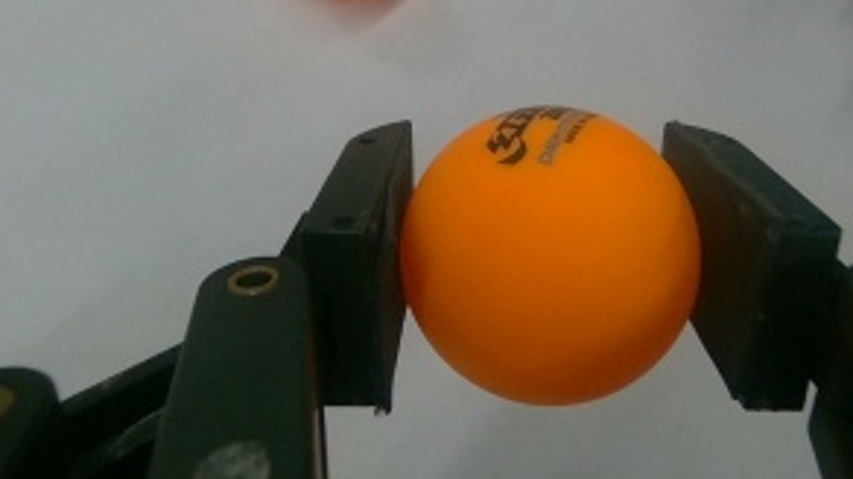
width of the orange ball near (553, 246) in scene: 0.04 meters
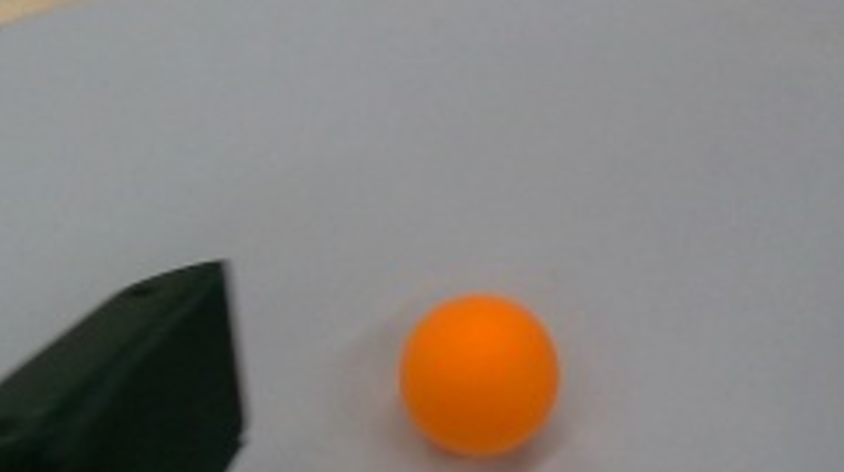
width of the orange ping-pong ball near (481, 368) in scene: 0.04 meters
